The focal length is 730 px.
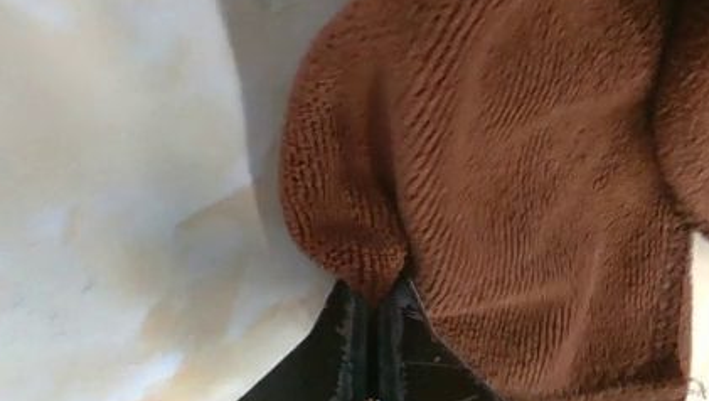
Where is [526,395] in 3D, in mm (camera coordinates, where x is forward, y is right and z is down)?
(173, 41, 47)

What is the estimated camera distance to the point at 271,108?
0.135 meters

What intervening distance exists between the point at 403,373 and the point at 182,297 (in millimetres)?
62

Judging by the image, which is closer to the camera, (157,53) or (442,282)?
(157,53)

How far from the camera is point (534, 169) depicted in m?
0.151

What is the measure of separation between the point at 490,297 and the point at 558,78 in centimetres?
5.0

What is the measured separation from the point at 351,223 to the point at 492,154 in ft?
0.102

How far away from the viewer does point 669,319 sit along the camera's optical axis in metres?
0.176

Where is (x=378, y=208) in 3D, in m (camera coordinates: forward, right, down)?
(0.138, 0.005, 0.001)

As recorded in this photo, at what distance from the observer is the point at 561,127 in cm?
14.9

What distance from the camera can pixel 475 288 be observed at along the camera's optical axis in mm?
157

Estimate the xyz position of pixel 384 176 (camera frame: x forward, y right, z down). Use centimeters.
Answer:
(13.4, 0.6, -0.4)

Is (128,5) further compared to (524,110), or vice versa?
(524,110)

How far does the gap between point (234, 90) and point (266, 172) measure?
17mm

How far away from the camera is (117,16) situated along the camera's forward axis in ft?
0.393

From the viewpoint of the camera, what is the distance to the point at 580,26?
136 mm

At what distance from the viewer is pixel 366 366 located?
102 mm

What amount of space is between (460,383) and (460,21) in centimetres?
5.8

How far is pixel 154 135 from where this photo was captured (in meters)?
0.129

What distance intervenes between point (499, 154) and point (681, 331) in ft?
0.246
